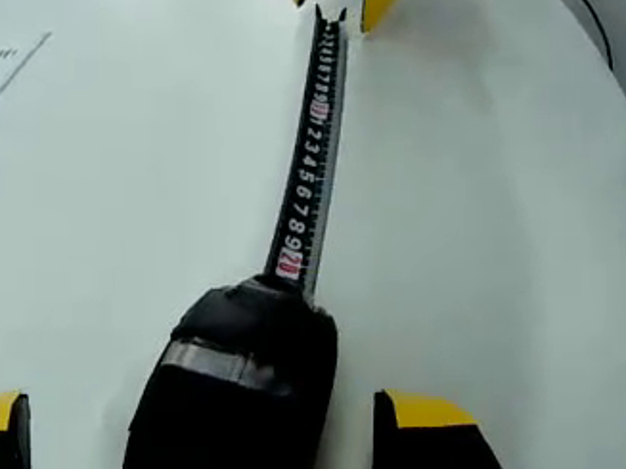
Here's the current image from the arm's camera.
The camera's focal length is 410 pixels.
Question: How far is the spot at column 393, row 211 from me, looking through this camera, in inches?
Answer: Estimated at 7.6in.

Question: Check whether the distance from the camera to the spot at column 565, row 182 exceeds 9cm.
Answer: yes

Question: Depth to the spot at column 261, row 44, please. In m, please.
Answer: 0.244m or so.

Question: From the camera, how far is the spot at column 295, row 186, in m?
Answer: About 0.192m.

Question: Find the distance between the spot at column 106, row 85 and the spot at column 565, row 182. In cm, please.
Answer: My estimate is 29.4cm.

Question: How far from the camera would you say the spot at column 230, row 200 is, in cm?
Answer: 18.9cm.

